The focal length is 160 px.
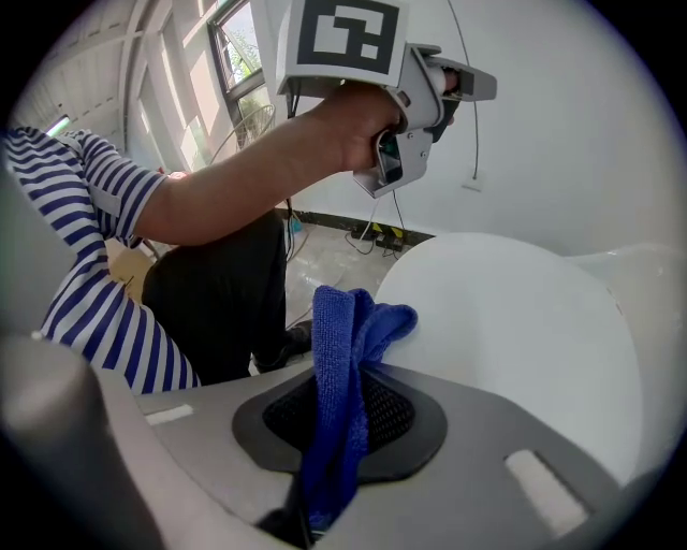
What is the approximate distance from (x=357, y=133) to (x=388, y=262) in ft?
2.293

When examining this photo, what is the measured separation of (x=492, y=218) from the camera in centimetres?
54.0

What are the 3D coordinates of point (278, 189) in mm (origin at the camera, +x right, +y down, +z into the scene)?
(-62, -81, 135)

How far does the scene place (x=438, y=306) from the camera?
143 millimetres

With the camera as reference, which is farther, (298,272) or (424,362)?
(298,272)

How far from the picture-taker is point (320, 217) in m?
1.002

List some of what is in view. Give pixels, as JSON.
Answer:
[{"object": "cloth", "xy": [355, 321]}]

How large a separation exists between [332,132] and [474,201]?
73.9 cm

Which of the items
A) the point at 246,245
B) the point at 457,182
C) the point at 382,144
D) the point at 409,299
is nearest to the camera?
the point at 382,144

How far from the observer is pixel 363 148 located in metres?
0.113

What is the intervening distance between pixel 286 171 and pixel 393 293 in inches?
5.97

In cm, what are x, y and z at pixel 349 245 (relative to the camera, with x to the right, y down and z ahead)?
(2.6, -17.0, 88.0)

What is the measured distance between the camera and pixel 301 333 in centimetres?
50.3

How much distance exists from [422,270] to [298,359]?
50.8 centimetres

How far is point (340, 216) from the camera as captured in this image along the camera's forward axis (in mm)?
926

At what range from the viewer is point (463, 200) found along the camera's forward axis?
0.566m

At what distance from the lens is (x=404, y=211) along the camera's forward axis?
0.742 meters

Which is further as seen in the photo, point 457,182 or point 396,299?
point 457,182
